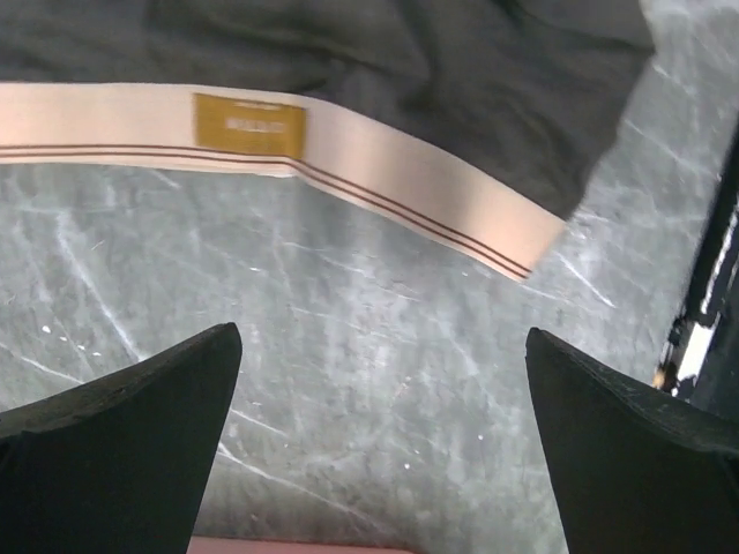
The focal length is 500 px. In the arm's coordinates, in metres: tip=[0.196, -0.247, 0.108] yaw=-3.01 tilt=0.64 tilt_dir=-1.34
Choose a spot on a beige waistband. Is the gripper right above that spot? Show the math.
Beige waistband: at (149, 126)
Where the gripper would land: (405, 265)
Gap right in the picture ≈ -0.120 m
Gap up in the picture ≈ 0.065 m
Picture right, in the arm's axes = (cos(yaw), sin(yaw)) = (cos(-3.01), sin(-3.01)) = (-0.991, -0.131)
Picture up, in the arm's axes = (-sin(yaw), cos(yaw)) = (0.131, -0.991)
Move = gap right * picture right + gap up * picture up = -0.120 * (-0.991, -0.131) + 0.065 * (0.131, -0.991) = (0.127, -0.049) m
New position = tip + move = (0.196, -0.247) + (0.127, -0.049) = (0.323, -0.296) m
Distance to move = sqrt(0.127^2 + (-0.049)^2) = 0.136 m
Lined up (within 0.02 m)? 0.136 >= 0.02, so no
